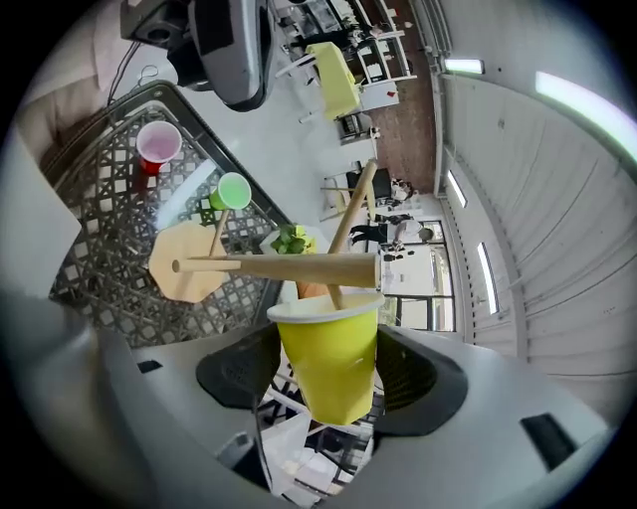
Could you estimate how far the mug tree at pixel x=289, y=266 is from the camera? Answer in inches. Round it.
4 inches.

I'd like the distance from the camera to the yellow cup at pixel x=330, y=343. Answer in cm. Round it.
6 centimetres.

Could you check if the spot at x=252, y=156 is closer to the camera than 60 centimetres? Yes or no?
No.

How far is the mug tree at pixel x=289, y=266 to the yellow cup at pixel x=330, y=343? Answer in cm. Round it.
6 centimetres.

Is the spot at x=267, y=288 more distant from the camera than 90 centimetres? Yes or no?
No.

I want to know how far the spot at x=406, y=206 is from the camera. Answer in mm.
4679 millimetres.

